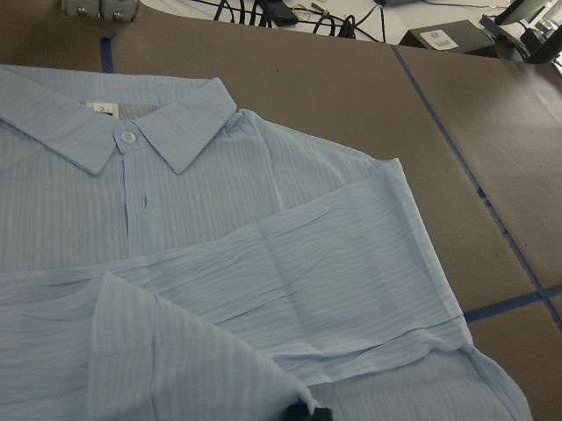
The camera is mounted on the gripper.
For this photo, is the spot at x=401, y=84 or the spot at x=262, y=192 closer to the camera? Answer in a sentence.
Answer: Of the spot at x=401, y=84 and the spot at x=262, y=192, the camera is closer to the spot at x=262, y=192.
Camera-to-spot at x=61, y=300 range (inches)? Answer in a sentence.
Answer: In this image, the depth of the spot at x=61, y=300 is roughly 10.5 in.
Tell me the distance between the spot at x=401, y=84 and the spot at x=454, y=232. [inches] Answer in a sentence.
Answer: The 3D distance between the spot at x=401, y=84 and the spot at x=454, y=232 comes to 9.1 in.
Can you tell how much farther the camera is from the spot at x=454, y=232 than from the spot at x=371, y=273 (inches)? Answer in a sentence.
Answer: Along the depth axis, the spot at x=454, y=232 lies beyond the spot at x=371, y=273 by 2.7 in.
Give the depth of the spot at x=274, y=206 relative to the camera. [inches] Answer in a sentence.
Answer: The z-distance from the camera to the spot at x=274, y=206 is 14.5 in.
